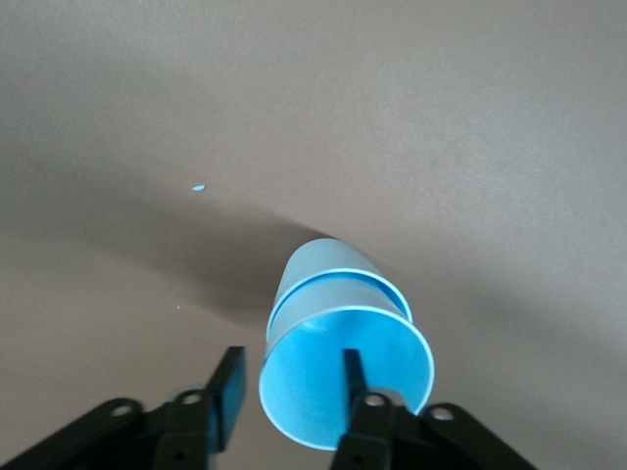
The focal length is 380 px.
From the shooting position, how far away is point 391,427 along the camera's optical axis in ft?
0.34

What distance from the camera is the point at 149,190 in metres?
0.24

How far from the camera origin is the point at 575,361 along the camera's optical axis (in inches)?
12.09

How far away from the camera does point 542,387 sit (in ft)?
1.03

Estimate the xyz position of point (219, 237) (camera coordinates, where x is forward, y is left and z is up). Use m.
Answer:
(0.255, 0.065, 0.001)

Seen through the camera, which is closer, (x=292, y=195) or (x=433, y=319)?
(x=292, y=195)

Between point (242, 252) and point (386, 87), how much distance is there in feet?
0.46

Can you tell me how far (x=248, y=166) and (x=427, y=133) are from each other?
0.384 ft

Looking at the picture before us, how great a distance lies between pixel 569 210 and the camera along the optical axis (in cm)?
26.6

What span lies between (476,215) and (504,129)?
59 mm

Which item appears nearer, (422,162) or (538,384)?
(422,162)

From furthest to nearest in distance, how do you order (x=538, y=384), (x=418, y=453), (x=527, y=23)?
(x=538, y=384) → (x=527, y=23) → (x=418, y=453)

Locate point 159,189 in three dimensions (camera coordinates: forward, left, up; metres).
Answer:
(0.242, 0.101, 0.032)

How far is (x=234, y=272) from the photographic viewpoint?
0.26 meters

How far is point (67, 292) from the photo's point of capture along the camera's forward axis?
25.9 centimetres

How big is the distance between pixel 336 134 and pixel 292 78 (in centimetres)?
4.3

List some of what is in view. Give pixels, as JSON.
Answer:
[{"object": "brighter cup", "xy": [338, 377]}]

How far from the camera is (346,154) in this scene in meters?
0.24
